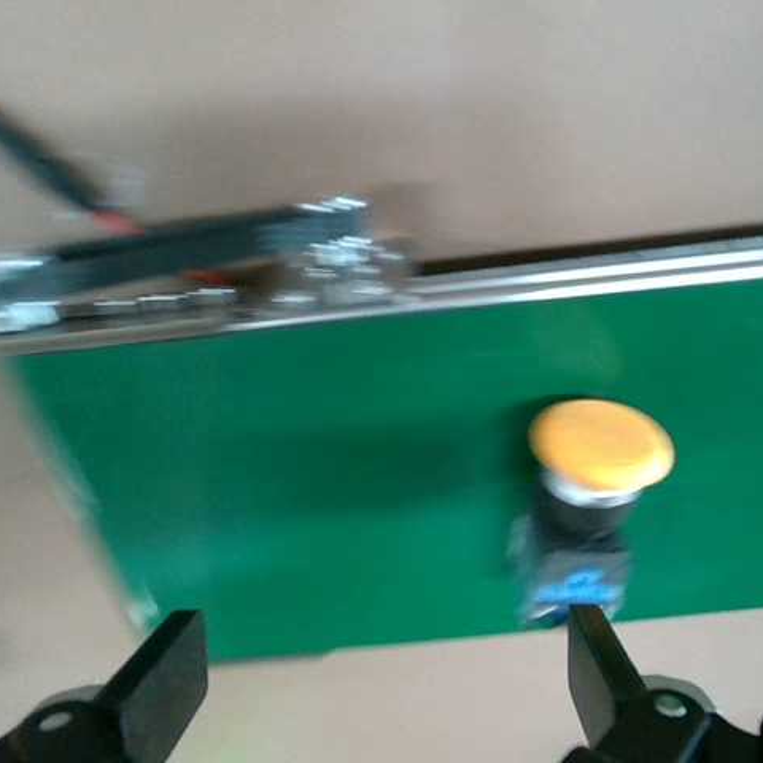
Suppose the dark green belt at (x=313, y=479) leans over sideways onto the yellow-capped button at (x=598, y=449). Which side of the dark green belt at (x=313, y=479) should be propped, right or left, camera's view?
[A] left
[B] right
[B] right

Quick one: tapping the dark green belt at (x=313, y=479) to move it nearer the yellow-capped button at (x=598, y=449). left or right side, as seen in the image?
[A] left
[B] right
[A] left

